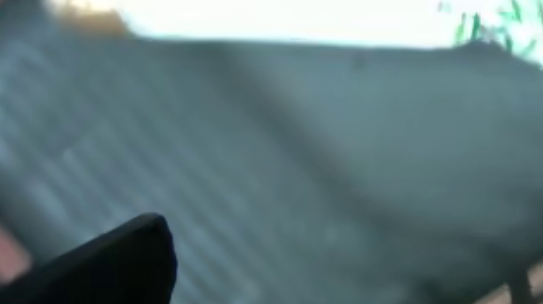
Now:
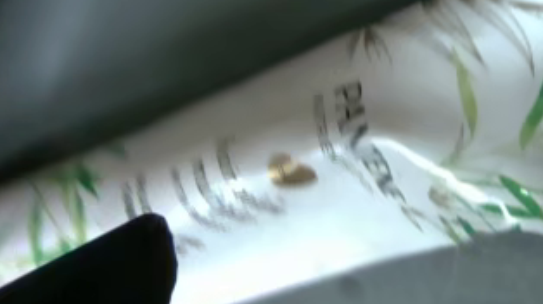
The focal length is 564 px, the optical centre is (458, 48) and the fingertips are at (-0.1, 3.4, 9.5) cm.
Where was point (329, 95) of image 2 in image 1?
out of view
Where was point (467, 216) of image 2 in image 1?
[484, 13]
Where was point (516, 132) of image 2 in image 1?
out of view
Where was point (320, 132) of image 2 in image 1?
out of view
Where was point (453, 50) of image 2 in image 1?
out of view
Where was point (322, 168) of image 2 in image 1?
out of view
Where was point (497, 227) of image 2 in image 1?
[495, 24]
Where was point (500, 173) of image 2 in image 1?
out of view
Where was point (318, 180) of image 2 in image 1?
out of view
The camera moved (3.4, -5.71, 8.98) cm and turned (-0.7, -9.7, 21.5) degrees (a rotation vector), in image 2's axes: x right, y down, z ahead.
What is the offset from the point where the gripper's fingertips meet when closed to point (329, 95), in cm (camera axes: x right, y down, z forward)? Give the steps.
In image 1: out of view, so can't triangulate
Depth by eye ≈ 11.7 cm
Right of the camera = (x - centre x) × depth / focal length = (329 - 458) × 11.7 / 564 = -2.7 cm
Down from the camera = (y - centre y) × depth / focal length = (95 - 48) × 11.7 / 564 = 1.0 cm
Offset = (right, down, depth) - fingertips = (-2.7, 1.0, 11.7) - (-0.1, 3.4, 9.5) = (-2.6, -2.4, 2.2) cm
Between the fingers? no
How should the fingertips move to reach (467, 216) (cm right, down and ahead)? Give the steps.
In image 1: (484, 13)
Lens distortion: small
Corrected for the turn = (484, 13) rotated by (0.7, 9.7, -21.5) degrees = (563, -20)
Parallax in y = -20 - 216 = -236 px
Pixels from centre = -20 - 48 = -68 px
Depth = (focal length × move down - pixels from centre × move ahead) / parallax = (564 × (-5.71) - (-68) × 8.98) / (-236) = (-3220.44 - (-610.64)) / (-236) = -2609.8 / (-236) = 11.1 cm
Right of the camera = (x - centre x) × depth / focal length = (467 - 458) × 11.1 / 564 = 0.2 cm
Down from the camera = (y - centre y) × depth / focal length = (216 - 48) × 11.1 / 564 = 3.3 cm
Offset = (right, down, depth) - fingertips = (0.2, 3.3, 11.1) - (-0.1, 3.4, 9.5) = (0.3, -0.1, 1.6) cm
Between the fingers? maybe
